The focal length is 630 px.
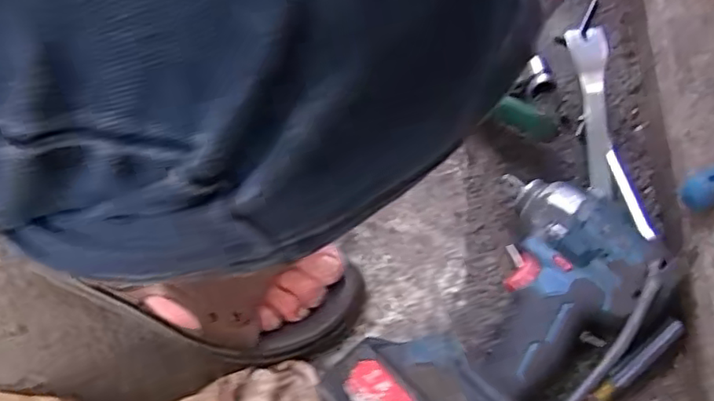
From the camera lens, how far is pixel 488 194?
0.525 m

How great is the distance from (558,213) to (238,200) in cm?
34.6

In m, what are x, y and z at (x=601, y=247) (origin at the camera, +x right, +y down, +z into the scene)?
(0.173, 0.032, 0.420)

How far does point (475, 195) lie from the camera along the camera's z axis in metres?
0.532

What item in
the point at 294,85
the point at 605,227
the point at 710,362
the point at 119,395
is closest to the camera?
the point at 294,85

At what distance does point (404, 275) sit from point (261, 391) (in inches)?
5.42

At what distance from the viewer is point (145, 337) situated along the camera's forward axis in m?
0.494

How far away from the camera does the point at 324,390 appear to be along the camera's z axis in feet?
1.250

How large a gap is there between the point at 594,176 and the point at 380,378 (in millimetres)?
261

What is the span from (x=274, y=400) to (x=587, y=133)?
33.0cm

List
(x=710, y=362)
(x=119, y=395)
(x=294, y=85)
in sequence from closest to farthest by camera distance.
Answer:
(x=294, y=85) < (x=710, y=362) < (x=119, y=395)

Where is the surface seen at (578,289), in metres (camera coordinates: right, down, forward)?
(0.158, 0.062, 0.423)

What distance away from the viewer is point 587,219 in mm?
430

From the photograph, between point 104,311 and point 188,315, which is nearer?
point 188,315

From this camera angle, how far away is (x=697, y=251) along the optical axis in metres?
0.428

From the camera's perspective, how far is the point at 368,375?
0.380m

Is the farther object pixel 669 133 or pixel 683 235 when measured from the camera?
pixel 669 133

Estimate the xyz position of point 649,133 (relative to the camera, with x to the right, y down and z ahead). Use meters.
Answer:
(0.259, -0.061, 0.529)

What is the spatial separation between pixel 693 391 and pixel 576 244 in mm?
144

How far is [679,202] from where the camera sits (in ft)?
1.497

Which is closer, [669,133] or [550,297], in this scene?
[550,297]

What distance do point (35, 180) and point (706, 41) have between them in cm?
54.4

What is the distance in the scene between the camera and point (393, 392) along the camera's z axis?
14.62 inches
